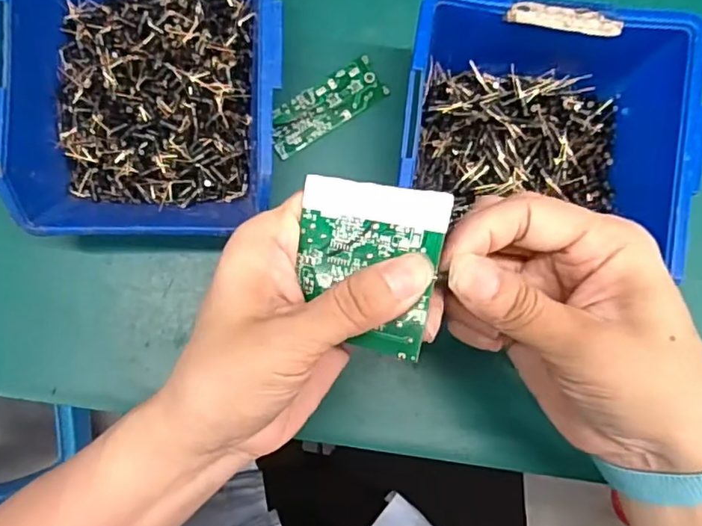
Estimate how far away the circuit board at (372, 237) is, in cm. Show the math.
Endpoints: (384, 185), (356, 346)
Real span ≈ 5.7 cm
Span in the image = √((384 - 356)² + (346 - 185)²) = 163 px
Focal length ≈ 570 px
Depth = focal length · real span / span in the image = 570 · 5.7 / 163 = 19.9 cm
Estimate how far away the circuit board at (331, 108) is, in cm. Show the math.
Endpoints: (273, 146), (380, 80)
Real span ≈ 6.7 cm
Span in the image = √((380 - 273)² + (146 - 80)²) = 126 px
Depth = focal length · real span / span in the image = 570 · 6.7 / 126 = 30.3 cm
